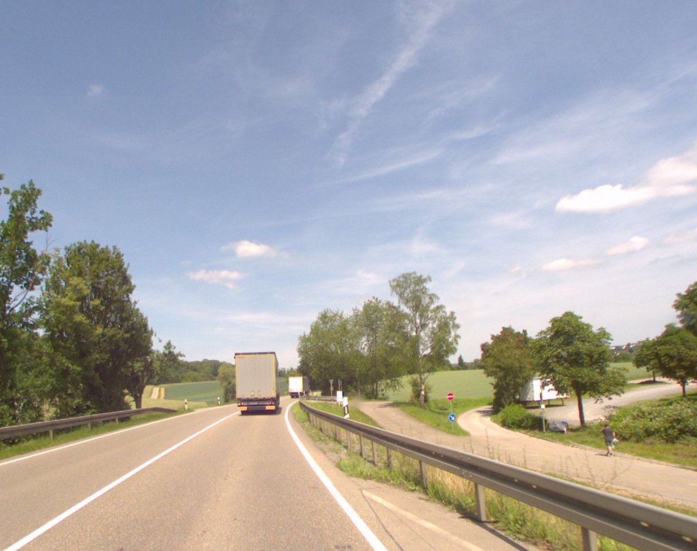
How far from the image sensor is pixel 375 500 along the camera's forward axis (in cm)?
713

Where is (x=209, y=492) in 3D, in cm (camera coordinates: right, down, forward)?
(-211, 321, 762)

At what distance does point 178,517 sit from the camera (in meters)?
5.96

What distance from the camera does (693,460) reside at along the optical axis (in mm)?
28108

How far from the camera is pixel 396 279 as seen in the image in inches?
2566

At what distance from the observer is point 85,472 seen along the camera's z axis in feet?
31.1

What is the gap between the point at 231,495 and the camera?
23.9 feet

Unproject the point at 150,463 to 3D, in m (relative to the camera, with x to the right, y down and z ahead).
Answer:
(-4.35, 3.97, 10.84)

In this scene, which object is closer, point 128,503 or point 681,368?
point 128,503

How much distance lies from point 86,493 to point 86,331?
21.8 metres

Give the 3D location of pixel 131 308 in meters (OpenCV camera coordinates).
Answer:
(-14.37, 1.89, 34.03)

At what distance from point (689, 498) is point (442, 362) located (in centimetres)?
4602

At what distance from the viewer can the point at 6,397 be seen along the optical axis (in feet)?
61.5

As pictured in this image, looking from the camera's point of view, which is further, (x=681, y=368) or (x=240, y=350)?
(x=681, y=368)

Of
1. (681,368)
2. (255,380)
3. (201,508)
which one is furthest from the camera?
(681,368)

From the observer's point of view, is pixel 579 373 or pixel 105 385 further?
pixel 579 373

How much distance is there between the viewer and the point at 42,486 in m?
7.77

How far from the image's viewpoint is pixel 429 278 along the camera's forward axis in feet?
212

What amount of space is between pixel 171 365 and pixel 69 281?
31933 mm

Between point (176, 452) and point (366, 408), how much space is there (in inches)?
2078

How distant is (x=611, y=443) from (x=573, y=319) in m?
12.0

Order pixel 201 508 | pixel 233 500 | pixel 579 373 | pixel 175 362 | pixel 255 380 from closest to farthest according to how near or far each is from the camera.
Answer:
pixel 201 508 < pixel 233 500 < pixel 255 380 < pixel 579 373 < pixel 175 362

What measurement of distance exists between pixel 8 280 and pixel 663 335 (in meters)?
52.3
